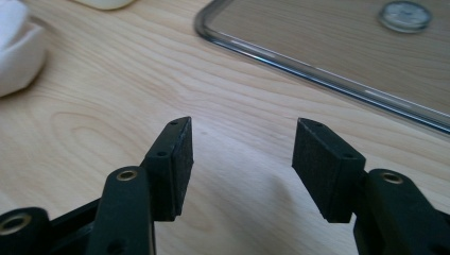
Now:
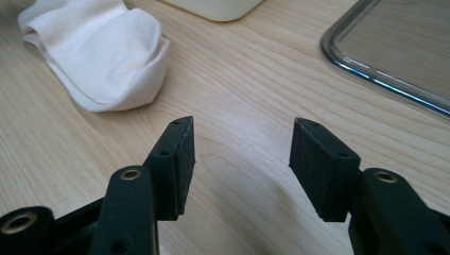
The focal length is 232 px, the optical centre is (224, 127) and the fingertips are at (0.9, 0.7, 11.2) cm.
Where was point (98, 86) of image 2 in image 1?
out of view
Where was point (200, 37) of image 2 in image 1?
[87, 26]
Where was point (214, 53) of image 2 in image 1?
[98, 39]
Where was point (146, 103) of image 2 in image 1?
[19, 89]
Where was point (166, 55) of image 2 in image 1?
[35, 41]
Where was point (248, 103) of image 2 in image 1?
[123, 79]
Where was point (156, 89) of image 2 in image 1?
[28, 75]
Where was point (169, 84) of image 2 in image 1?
[48, 70]
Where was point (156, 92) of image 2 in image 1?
[30, 78]
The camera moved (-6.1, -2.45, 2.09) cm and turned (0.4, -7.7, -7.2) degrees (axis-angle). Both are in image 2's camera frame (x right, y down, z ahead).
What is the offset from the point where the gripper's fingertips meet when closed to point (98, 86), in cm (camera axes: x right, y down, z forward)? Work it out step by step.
Same point in image 1: out of view, so can't triangulate
Depth ≈ 16.4 cm
Right of the camera = (x - centre x) * depth / focal length = (98 - 224) * 16.4 / 232 = -8.9 cm
Down from the camera = (y - centre y) * depth / focal length = (86 - 127) * 16.4 / 232 = -2.9 cm
From the fingertips = (right, down, depth) - fingertips = (-8.9, -2.9, 16.4) - (0.9, 0.7, 11.2) = (-9.8, -3.6, 5.2) cm
Between the fingers? no
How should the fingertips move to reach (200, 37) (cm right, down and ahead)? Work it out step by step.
Same point in image 1: (87, 26)
Lens distortion: small
Without the rotation = (87, 26) rotated by (-0.4, 7.7, 7.2) degrees = (139, 21)
Parallax in x = 139 - 200 = -61 px
Pixels from centre = 139 - 224 = -85 px
Depth = (focal length * move right - pixels from centre * move ahead) / parallax = (232 * (-6.1) - (-85) * 2.09) / (-61) = (-1415.2 - (-177.65)) / (-61) = -1237.55 / (-61) = 20.3 cm
Right of the camera = (x - centre x) * depth / focal length = (200 - 224) * 20.3 / 232 = -2.1 cm
Down from the camera = (y - centre y) * depth / focal length = (37 - 127) * 20.3 / 232 = -7.9 cm
From the fingertips = (right, down, depth) - fingertips = (-2.1, -7.9, 20.3) - (0.9, 0.7, 11.2) = (-3.0, -8.6, 9.1) cm
Between the fingers? no
